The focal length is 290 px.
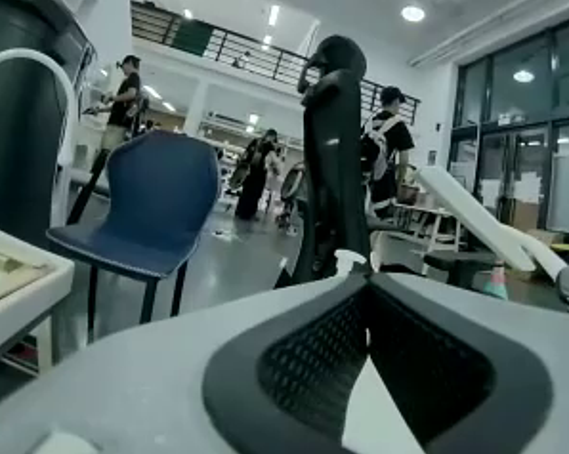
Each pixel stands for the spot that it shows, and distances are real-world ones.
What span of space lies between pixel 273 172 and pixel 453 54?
15.267 feet

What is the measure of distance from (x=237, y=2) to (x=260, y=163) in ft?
12.104

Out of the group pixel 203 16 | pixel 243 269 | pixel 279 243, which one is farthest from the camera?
pixel 203 16

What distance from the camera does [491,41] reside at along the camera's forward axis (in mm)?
3665

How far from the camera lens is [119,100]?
2.916 m

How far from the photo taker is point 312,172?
2.887ft

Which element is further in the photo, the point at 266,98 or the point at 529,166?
the point at 266,98

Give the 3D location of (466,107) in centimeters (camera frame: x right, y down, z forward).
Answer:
(375.4, -235.2, 480.9)

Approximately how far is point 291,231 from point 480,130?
4.060 meters

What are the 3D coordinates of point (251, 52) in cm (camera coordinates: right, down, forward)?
(-85.1, -344.1, 525.2)

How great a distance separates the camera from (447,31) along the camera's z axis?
4.498 m

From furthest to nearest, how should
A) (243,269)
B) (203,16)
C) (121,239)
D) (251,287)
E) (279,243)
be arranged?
(203,16) → (279,243) → (243,269) → (251,287) → (121,239)

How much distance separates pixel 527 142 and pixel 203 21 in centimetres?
680.0

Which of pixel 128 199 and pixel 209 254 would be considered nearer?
pixel 128 199

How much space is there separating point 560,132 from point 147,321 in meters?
5.276

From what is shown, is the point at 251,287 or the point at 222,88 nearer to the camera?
the point at 251,287

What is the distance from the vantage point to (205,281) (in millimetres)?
1988

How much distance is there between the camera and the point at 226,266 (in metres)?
2.362

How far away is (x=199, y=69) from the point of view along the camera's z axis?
5.118 metres

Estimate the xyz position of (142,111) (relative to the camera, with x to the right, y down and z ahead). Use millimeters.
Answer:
(-1669, -1190, 3106)

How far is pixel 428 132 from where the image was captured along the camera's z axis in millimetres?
5667

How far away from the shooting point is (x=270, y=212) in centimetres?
487.6

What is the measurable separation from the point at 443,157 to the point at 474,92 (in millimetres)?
1579
